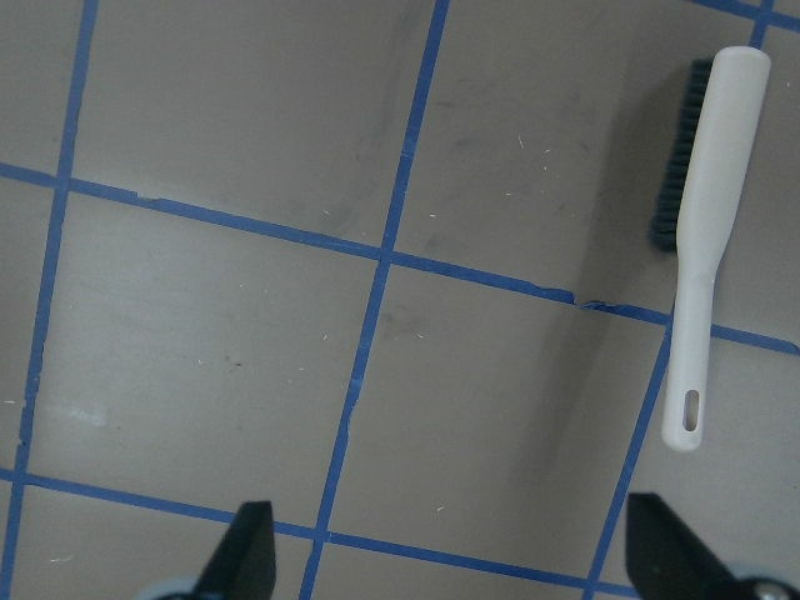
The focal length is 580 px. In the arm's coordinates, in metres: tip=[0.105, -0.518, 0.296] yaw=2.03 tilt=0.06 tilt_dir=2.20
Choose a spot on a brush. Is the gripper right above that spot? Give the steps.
Brush: at (723, 99)
Going straight down, the gripper lands at: (399, 340)
Gap right in the picture ~ 0.218 m
Gap up in the picture ~ 0.166 m
Picture right, in the arm's axes = (cos(yaw), sin(yaw)) = (cos(2.03), sin(2.03)) = (-0.443, 0.896)
Picture up, in the arm's axes = (-sin(yaw), cos(yaw)) = (-0.896, -0.443)
Move = gap right * picture right + gap up * picture up = 0.218 * (-0.443, 0.896) + 0.166 * (-0.896, -0.443) = (-0.245, 0.122) m
New position = tip + move = (0.105, -0.518) + (-0.245, 0.122) = (-0.140, -0.396) m
Distance to move = sqrt((-0.245)**2 + 0.122**2) = 0.274 m
Lined up (within 0.02 m)? 0.274 >= 0.02, so no
